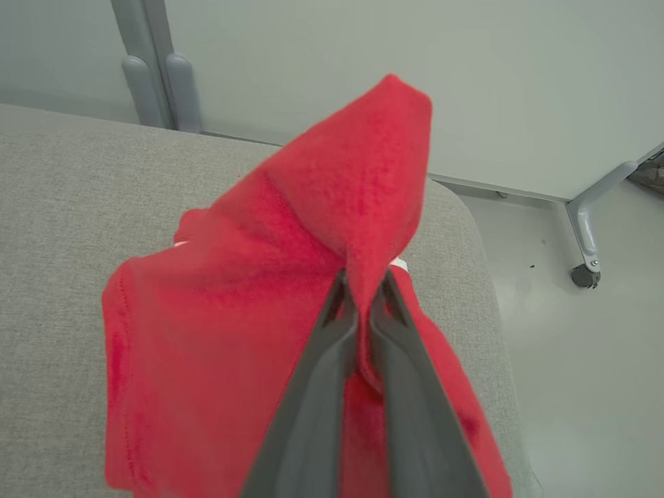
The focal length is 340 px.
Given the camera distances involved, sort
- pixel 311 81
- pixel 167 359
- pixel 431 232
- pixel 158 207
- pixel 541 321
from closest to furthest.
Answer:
pixel 167 359, pixel 158 207, pixel 431 232, pixel 311 81, pixel 541 321

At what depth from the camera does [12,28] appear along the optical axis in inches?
19.19

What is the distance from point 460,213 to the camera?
404mm

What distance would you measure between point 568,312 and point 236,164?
2.471 ft

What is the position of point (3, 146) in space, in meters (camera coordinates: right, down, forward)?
(-0.272, -0.084, 0.283)

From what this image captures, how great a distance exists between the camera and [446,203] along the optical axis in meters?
0.404

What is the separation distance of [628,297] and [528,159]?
395mm

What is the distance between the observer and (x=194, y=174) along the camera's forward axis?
1.028ft

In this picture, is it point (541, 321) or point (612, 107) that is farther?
point (541, 321)

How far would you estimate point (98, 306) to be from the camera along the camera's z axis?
0.239m

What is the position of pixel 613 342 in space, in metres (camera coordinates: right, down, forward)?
(0.588, 0.197, 0.667)

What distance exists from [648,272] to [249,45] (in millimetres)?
995

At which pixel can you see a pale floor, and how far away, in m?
(655, 386), 0.628 m

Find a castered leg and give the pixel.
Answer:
(583, 243)

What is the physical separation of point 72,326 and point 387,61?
52.9 cm

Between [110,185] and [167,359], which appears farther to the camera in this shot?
[110,185]

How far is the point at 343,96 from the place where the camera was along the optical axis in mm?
593

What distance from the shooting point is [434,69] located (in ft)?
1.773

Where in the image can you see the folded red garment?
(218, 333)

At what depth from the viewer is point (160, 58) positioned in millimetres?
539
